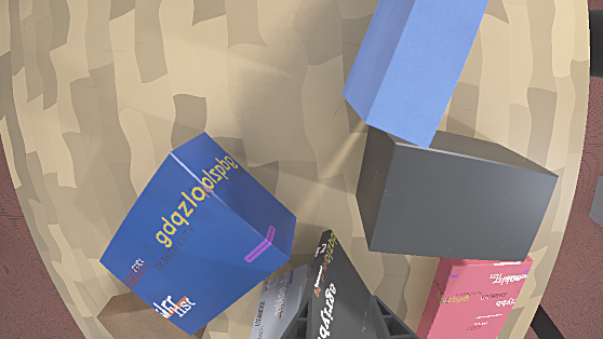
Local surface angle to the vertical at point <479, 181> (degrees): 90
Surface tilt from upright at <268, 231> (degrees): 0
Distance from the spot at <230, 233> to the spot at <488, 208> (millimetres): 143
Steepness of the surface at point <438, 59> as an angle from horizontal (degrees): 0
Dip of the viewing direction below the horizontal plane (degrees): 71
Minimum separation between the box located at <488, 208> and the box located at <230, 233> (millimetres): 46
